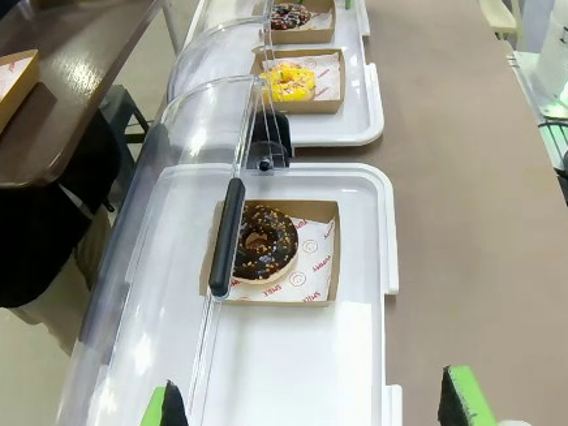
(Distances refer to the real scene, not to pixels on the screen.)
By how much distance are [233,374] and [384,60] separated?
567mm

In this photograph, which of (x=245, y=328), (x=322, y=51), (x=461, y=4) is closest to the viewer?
(x=245, y=328)

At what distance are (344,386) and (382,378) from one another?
0.037 meters

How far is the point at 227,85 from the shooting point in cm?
47.4

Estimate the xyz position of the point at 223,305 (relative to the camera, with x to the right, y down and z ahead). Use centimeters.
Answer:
(-6.5, 9.8, 49.4)

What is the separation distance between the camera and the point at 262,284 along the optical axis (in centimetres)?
49.1

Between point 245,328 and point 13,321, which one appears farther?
point 13,321

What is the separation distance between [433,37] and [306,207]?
48.2 centimetres

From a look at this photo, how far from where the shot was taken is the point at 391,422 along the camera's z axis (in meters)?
0.390

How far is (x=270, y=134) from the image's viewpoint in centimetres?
55.3

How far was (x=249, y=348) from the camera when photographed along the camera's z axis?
46.1 centimetres

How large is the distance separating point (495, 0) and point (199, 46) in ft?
6.077

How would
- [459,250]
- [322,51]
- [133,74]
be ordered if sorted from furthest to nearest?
[133,74]
[322,51]
[459,250]

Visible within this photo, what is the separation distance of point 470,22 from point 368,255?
0.604 m

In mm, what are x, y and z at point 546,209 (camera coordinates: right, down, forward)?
(342, -10, 551)

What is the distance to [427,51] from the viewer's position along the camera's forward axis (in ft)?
2.544

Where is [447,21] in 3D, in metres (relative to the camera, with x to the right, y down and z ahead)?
(0.320, -0.378, 0.839)

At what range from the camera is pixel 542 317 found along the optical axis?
461 mm

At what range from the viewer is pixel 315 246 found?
52.1 cm

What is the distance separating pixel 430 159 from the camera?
612 mm

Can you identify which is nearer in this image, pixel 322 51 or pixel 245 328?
pixel 245 328

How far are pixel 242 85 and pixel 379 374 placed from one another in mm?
317

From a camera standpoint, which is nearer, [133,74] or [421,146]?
[421,146]
